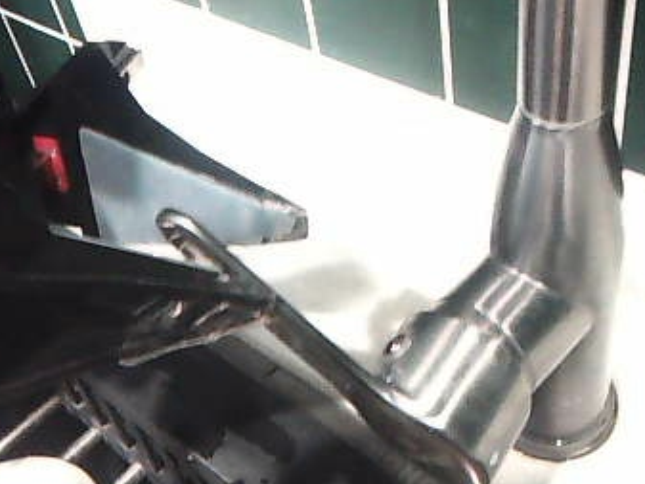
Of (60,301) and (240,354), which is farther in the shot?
(240,354)

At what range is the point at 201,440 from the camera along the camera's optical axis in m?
0.330

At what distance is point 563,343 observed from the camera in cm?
25.4

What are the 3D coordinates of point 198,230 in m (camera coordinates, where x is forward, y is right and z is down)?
(0.242, -0.034, -0.003)

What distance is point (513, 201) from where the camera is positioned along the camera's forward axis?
23.9cm

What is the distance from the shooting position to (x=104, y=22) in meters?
0.514

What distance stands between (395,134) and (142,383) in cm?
15.1

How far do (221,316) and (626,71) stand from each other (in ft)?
0.560

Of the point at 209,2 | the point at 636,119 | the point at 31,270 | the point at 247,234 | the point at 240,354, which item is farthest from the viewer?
the point at 209,2

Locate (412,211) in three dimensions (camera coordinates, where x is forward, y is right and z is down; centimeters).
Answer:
(40.3, 4.2, -1.4)

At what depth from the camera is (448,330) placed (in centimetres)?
23.9

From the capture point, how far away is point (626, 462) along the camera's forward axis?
0.307 m

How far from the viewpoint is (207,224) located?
0.818 feet

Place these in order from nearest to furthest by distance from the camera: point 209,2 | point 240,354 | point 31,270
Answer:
point 31,270 → point 240,354 → point 209,2

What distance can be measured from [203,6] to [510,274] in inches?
10.49

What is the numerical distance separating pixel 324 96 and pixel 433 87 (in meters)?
0.061

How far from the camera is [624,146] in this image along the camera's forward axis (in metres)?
0.319

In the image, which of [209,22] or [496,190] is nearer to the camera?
[496,190]

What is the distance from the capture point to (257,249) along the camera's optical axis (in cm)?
40.5

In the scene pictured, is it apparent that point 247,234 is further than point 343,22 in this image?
No

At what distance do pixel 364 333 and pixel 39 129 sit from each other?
0.162 m

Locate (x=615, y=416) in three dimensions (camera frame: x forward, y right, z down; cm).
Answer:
(31.4, 10.6, 6.3)

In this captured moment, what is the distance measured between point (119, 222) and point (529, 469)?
0.537ft
